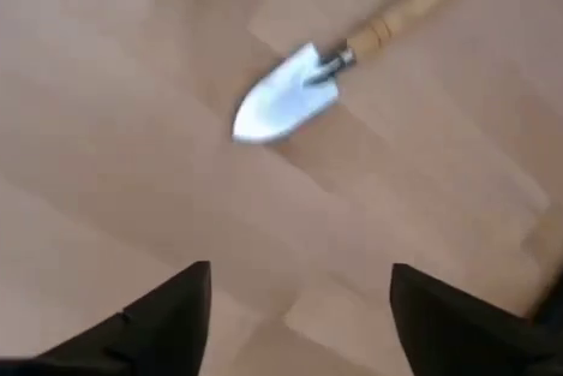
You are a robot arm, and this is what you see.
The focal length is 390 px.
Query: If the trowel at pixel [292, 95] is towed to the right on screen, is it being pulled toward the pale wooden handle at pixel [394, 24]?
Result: yes
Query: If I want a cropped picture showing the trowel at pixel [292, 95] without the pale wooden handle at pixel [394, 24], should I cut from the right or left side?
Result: right
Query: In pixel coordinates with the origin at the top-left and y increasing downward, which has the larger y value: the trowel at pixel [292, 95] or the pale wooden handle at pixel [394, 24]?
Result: the trowel
